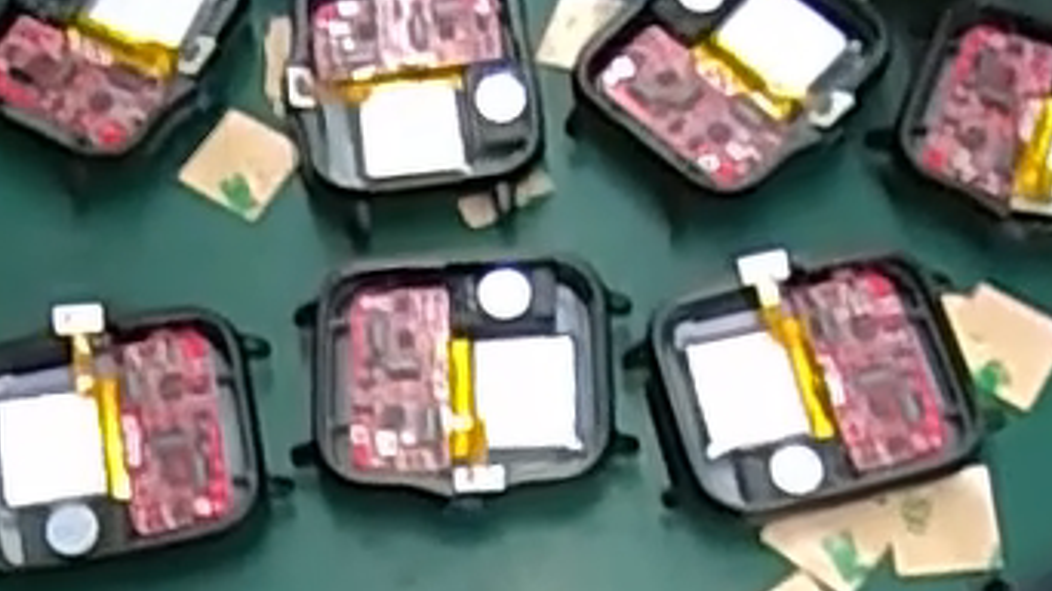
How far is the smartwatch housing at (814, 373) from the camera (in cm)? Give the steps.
Opposite edges: (647, 387), (975, 387)
Actual size ≈ 4.8 cm
Size in the image = 975 - 647 = 328 px
Focal length ≈ 1790 px
Distance from the camera = focal length × actual size / size in the image = 1790 × 4.8 / 328 = 26.2 cm
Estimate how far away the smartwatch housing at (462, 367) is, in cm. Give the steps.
Opposite edges: (309, 382), (619, 382)
Actual size ≈ 4.6 cm
Size in the image = 619 - 309 = 310 px
Distance from the camera = focal length × actual size / size in the image = 1790 × 4.6 / 310 = 26.6 cm
